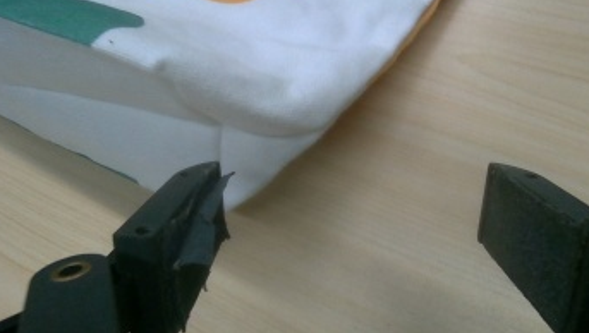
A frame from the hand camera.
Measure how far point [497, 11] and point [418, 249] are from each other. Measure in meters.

0.150 meters

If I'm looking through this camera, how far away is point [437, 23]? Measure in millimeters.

211 millimeters

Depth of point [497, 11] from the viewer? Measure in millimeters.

205 millimeters

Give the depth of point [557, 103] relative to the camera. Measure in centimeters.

17.3 centimeters

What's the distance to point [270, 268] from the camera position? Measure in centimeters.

15.8 centimeters

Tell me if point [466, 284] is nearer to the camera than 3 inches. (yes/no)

no

